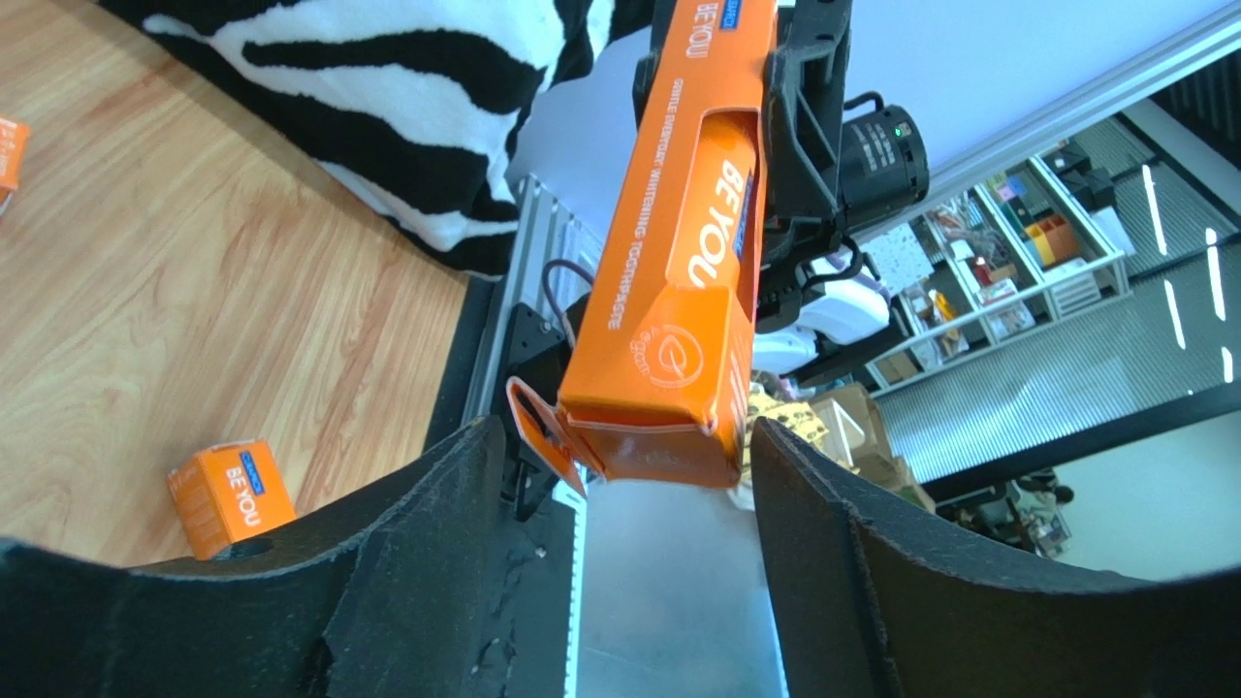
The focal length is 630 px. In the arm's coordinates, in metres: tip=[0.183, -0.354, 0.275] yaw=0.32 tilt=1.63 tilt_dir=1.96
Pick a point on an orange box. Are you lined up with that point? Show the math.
Orange box: at (230, 495)
Where the gripper would land if lowered vertically: (626, 435)
Error right in the picture ≈ -0.019 m
Error up in the picture ≈ 0.065 m, after correcting for the viewing angle (in raw pixels, the point is below the landing spot)
Picture right, in the arm's axes = (cos(yaw), sin(yaw)) = (cos(0.32), sin(0.32)) = (0.949, 0.315)
Picture up, in the arm's axes = (-sin(yaw), cos(yaw)) = (-0.315, 0.949)
Move = error right × picture right + error up × picture up = -0.019 × (0.949, 0.315) + 0.065 × (-0.315, 0.949) = (-0.039, 0.056) m
Goal = tip + move = (0.183, -0.354) + (-0.039, 0.056) = (0.144, -0.298) m
Distance to move = √((-0.039)² + 0.056²) = 0.068 m
Lined up (within 0.02 m)? 0.068 ≥ 0.02, so no
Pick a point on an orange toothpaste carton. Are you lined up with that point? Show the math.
Orange toothpaste carton: at (644, 420)
Where the gripper would land if lowered vertically: (626, 435)
Error right in the picture ≈ -0.017 m, after correcting for the viewing angle (in raw pixels, the point is right of the landing spot)
Error up in the picture ≈ -0.016 m, after correcting for the viewing angle (in raw pixels, the point is above the landing spot)
Picture right, in the arm's axes = (cos(yaw), sin(yaw)) = (cos(0.32), sin(0.32)) = (0.949, 0.315)
Picture up, in the arm's axes = (-sin(yaw), cos(yaw)) = (-0.315, 0.949)
Move = error right × picture right + error up × picture up = -0.017 × (0.949, 0.315) + (-0.016) × (-0.315, 0.949) = (-0.011, -0.021) m
Goal = tip + move = (0.183, -0.354) + (-0.011, -0.021) = (0.172, -0.375) m
Distance to move = √((-0.011)² + (-0.021)²) = 0.024 m
Lined up (within 0.02 m)? 0.024 ≥ 0.02, so no
